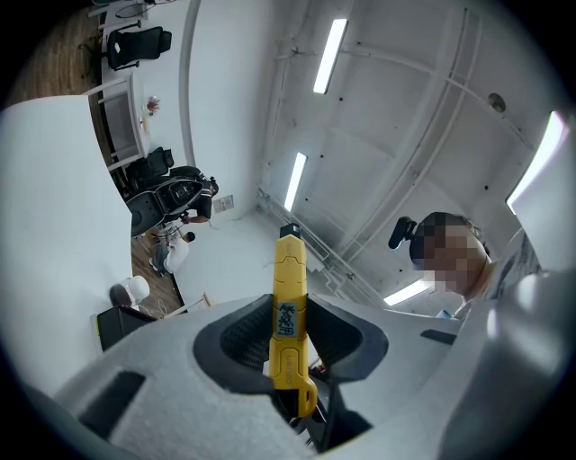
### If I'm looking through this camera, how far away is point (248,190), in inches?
Approximately 140.7 in

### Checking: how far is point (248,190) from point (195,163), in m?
Approximately 1.562 m

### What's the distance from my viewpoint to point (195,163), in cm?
Approximately 220.3 cm

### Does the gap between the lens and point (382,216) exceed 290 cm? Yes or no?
No

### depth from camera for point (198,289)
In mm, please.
Approximately 2442 mm

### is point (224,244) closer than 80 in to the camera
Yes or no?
No

